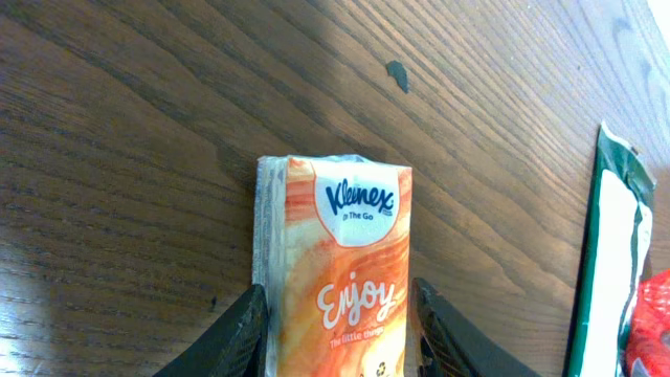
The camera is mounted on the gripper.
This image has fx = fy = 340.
The packet @ 333,200 lies at roughly 8.4 cm from the camera.
For the fingers to point right at the packet @ 333,200, the wrist-cam view says move up.
